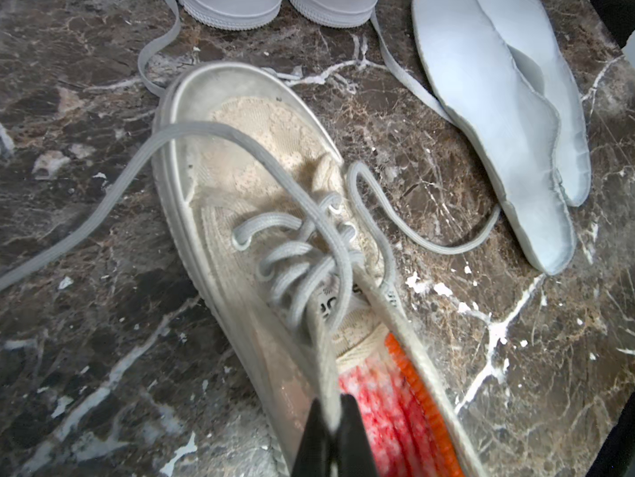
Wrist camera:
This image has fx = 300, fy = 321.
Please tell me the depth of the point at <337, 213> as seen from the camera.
16.5cm from the camera.

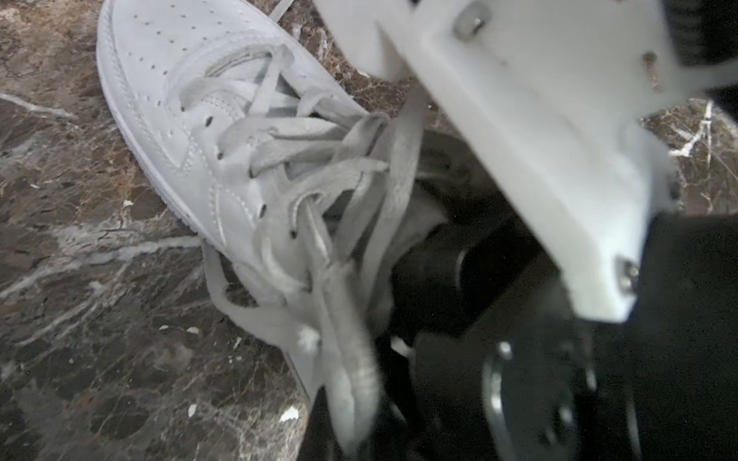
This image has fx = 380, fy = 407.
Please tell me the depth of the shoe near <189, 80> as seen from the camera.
13.7cm from the camera.

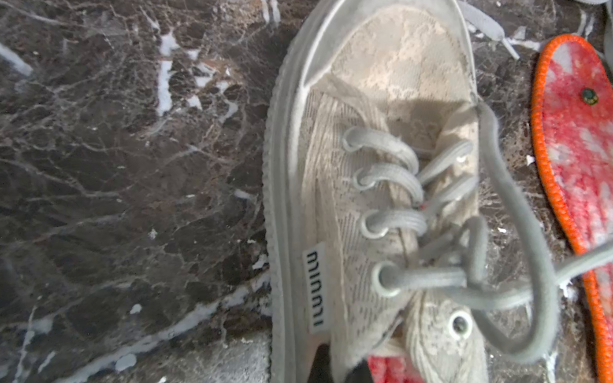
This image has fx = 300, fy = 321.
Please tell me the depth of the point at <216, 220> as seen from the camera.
14.8cm from the camera.

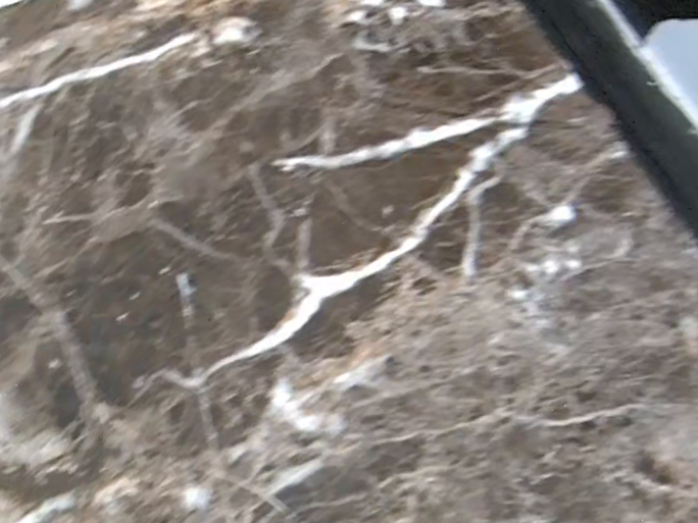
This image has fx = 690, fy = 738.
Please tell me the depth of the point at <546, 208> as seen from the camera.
27.9cm from the camera.

